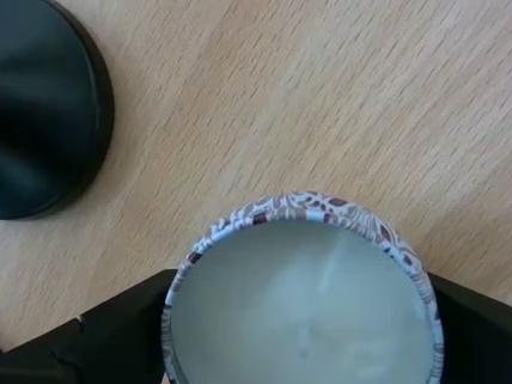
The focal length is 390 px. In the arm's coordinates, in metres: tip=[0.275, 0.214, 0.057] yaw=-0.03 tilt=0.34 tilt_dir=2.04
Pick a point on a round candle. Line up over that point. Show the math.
Round candle: pixel (302, 329)
Going straight down, the gripper lands at: (298, 285)
Error right in the picture ≈ 0.002 m
Error up in the picture ≈ -0.007 m
Picture right, in the arm's axes = (cos(yaw), sin(yaw)) = (cos(-0.03), sin(-0.03)) = (1.000, -0.030)
Picture up, in the arm's axes = (-sin(yaw), cos(yaw)) = (0.030, 1.000)
Move = error right * picture right + error up * picture up = 0.002 * (1.000, -0.030) + (-0.007) * (0.030, 1.000) = (0.002, -0.007) m
New position = tip + move = (0.275, 0.214) + (0.002, -0.007) = (0.277, 0.207) m
Distance to move = sqrt(0.002^2 + (-0.007)^2) = 0.007 m
Lined up already (within 0.02 m)? 0.007 < 0.02, so yes
